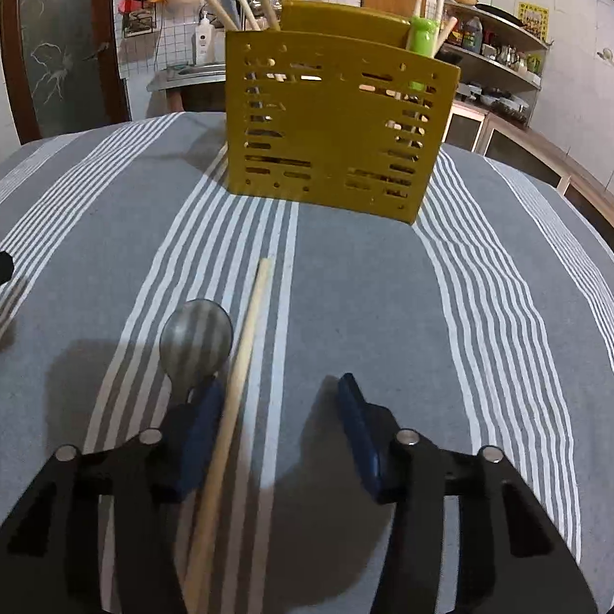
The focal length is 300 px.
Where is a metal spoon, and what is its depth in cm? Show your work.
Location: (197, 340)
Edges: (159, 359), (233, 337)
Size in the image = sqrt((233 - 159)^2 + (359 - 337)^2) = 77 px
True size ≈ 3.6 cm
Depth = focal length * true size / size in the image = 300 * 3.6 / 77 = 14.0 cm
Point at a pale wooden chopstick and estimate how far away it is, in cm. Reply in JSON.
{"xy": [245, 342], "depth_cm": 13.5}
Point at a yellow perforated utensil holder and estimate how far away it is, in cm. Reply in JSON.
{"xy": [335, 129], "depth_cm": 17.2}
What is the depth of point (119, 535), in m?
0.040
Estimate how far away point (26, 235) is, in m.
0.189
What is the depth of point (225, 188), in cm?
23.2
